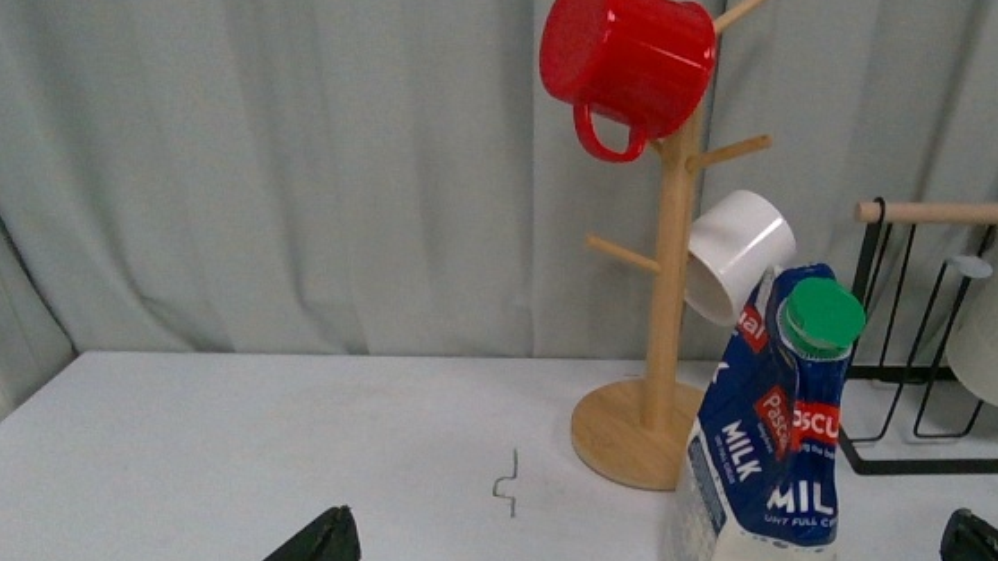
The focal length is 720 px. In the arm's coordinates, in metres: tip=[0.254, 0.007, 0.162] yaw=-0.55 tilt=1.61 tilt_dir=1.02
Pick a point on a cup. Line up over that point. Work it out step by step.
Cup: pixel (626, 49)
Where the gripper would land: below the image
Error right in the image ~ 0.017 m
Error up in the image ~ 0.300 m
Image right, in the arm's axes = (cos(yaw), sin(yaw)) = (cos(-0.55), sin(-0.55)) = (0.853, -0.523)
Image up, in the arm's axes = (-sin(yaw), cos(yaw)) = (0.523, 0.853)
Move = error right * image right + error up * image up = 0.017 * (0.853, -0.523) + 0.300 * (0.523, 0.853) = (0.171, 0.247) m
Target = tip + move = (0.254, 0.007) + (0.171, 0.247) = (0.425, 0.254) m
Distance to move = sqrt(0.171**2 + 0.247**2) = 0.300 m
Lined up before moving (within 0.02 m)? 0.300 >= 0.02, so no
